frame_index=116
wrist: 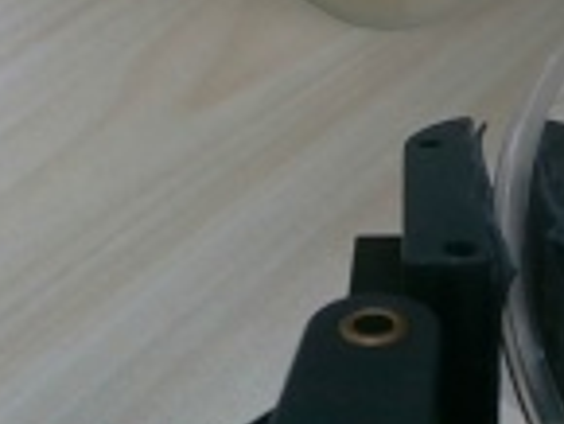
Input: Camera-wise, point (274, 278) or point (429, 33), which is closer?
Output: point (274, 278)
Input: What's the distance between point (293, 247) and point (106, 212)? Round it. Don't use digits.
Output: five centimetres
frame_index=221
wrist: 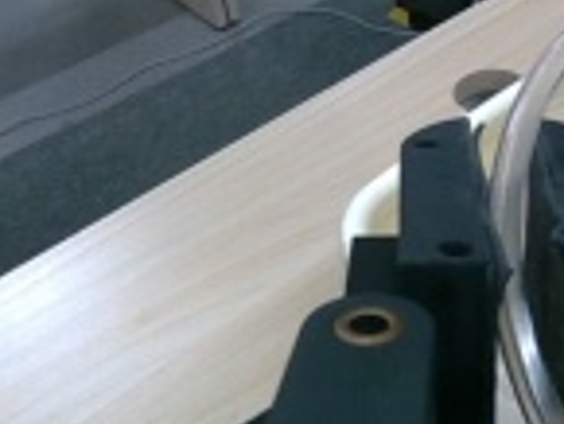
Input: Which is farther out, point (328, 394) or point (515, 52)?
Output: point (515, 52)
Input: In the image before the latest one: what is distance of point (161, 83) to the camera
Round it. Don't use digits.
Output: twenty-four centimetres
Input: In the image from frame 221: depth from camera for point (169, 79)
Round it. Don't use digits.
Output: one hundred eighty-four centimetres
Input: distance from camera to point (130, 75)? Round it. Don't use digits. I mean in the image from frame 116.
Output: twenty-four centimetres
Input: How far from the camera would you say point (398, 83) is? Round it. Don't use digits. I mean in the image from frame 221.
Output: fifty-six centimetres
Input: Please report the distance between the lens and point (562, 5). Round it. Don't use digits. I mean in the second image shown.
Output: fifty-nine centimetres
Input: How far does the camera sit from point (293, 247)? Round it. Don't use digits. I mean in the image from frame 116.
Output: twenty-one centimetres
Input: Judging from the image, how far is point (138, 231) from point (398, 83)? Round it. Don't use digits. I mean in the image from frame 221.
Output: nineteen centimetres
